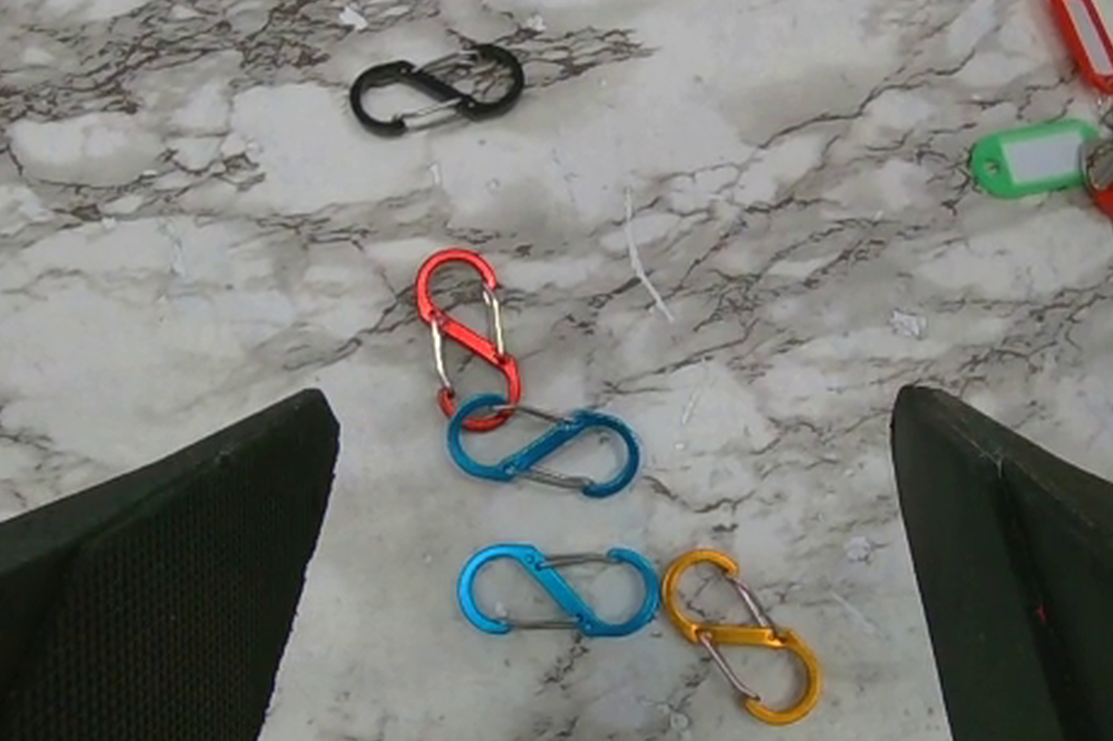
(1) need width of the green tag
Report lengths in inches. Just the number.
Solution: 0.9
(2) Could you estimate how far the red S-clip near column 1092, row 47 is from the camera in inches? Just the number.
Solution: 12.7
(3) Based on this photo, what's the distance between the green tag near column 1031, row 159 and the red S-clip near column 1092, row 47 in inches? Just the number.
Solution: 2.0
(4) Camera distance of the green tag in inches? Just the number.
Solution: 12.1
